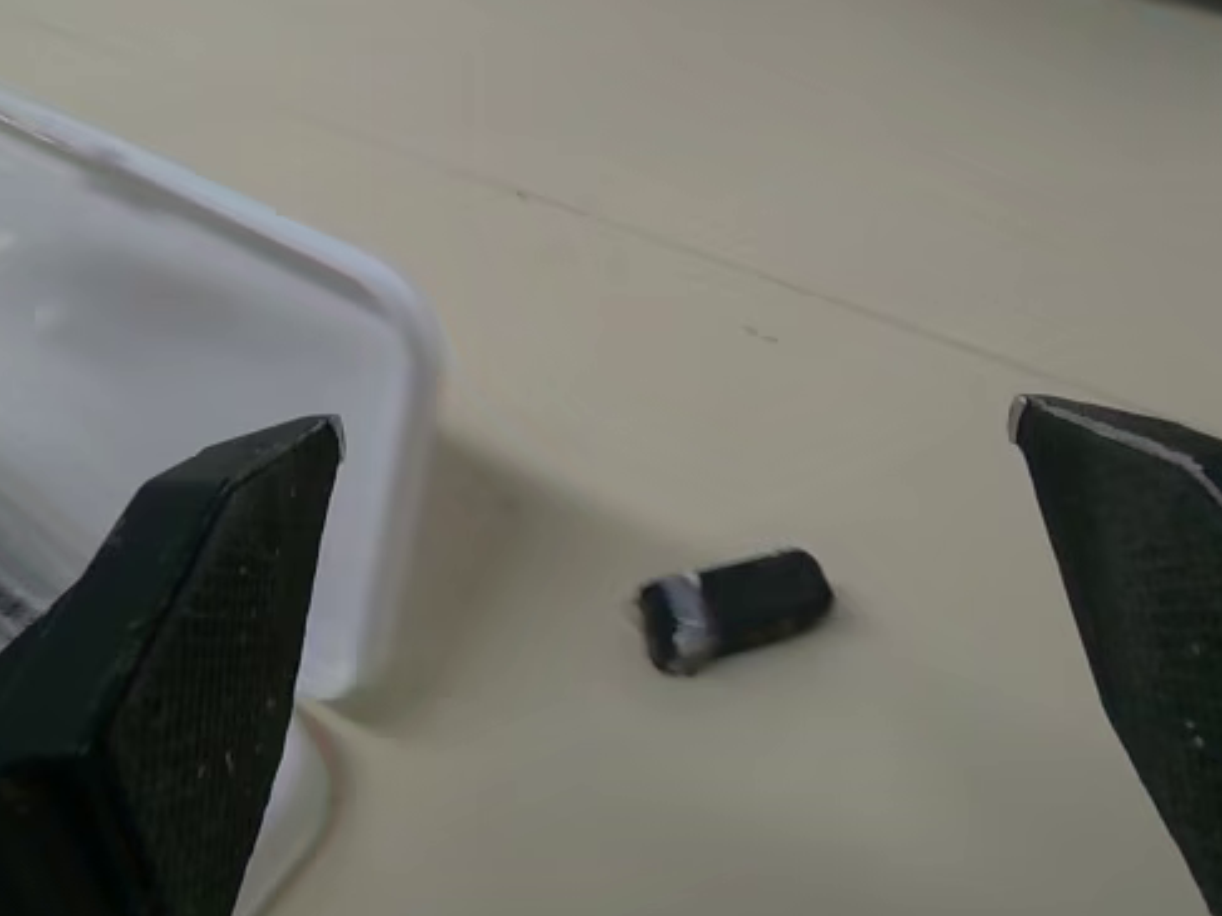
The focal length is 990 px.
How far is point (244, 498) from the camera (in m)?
0.08
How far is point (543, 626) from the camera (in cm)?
22.3
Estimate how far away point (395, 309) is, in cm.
17.3
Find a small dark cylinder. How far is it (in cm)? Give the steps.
Position in the image: (736, 613)
Edges: (642, 633), (831, 591)
Apparent span = √((831 - 642)² + (633 - 591)²) = 194 px
True span ≈ 4.2 cm
Distance = focal length · true span / apparent span = 990 · 4.2 / 194 = 21.4 cm
